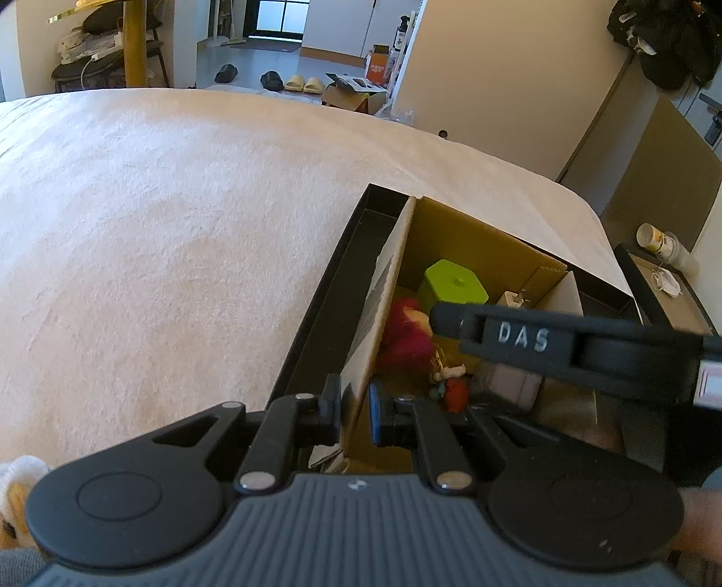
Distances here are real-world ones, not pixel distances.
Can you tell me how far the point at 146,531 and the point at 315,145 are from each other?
1.450ft

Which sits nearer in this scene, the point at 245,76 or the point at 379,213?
the point at 379,213

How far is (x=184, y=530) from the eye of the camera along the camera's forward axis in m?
0.041

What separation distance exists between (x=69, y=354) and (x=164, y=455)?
0.679 feet

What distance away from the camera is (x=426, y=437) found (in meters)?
0.075

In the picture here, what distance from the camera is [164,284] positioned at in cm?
23.5

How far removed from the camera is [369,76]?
1.552 meters

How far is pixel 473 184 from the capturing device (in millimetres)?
432

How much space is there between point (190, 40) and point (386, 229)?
1.594m

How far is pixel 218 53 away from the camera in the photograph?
1.751 meters

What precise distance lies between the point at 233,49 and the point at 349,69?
0.917 m

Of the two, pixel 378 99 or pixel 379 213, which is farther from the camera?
pixel 378 99

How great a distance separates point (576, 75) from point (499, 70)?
33.6 cm

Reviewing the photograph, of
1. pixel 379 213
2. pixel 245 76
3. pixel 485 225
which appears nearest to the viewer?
pixel 485 225

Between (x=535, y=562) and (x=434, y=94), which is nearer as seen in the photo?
(x=535, y=562)

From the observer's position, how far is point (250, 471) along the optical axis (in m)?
0.060

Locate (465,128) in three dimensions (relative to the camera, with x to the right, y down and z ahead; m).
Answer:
(0.456, -0.727, 1.225)

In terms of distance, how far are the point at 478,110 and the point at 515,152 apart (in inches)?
10.32

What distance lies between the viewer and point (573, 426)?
157 millimetres

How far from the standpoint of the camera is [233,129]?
0.397 meters

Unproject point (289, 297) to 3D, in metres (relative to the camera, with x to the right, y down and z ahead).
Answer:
(-0.051, -0.003, 0.255)

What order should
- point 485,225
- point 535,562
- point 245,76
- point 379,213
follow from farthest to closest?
point 245,76 → point 379,213 → point 485,225 → point 535,562

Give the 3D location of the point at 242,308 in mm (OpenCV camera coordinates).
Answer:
(-84, 5, 239)
